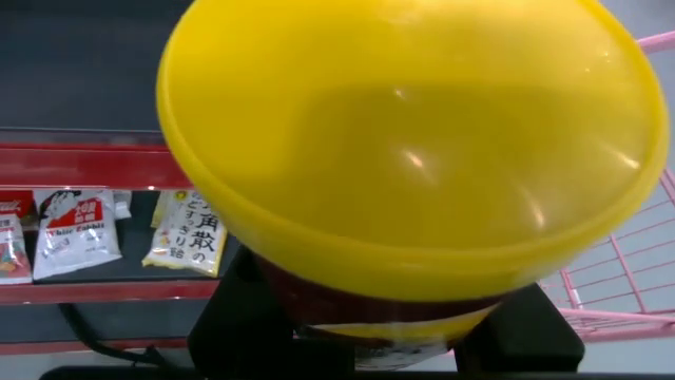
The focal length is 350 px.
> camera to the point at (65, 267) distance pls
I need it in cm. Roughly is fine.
Estimated at 60 cm.
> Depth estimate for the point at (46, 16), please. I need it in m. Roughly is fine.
The depth is 0.32 m.
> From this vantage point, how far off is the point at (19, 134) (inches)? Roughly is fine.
I'd estimate 10 in.
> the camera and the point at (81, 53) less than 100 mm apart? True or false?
false
